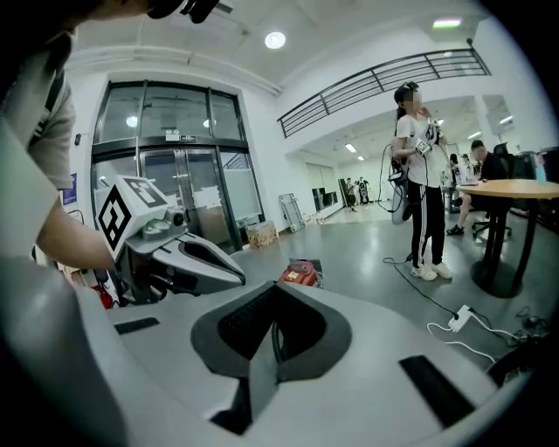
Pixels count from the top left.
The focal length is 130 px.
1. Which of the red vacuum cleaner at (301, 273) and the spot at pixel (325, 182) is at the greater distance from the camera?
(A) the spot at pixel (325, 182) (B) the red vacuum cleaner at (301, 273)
A
